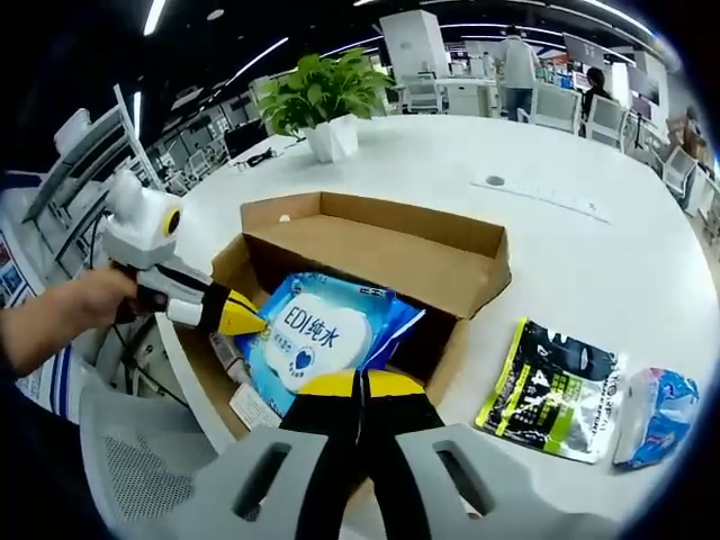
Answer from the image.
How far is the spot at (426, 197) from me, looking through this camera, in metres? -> ~0.398 m
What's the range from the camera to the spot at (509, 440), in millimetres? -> ~131 mm
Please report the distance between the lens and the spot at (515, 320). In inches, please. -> ~8.2 in
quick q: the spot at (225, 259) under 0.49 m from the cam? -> yep
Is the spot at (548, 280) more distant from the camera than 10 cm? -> yep
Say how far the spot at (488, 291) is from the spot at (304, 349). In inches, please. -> ~5.3 in
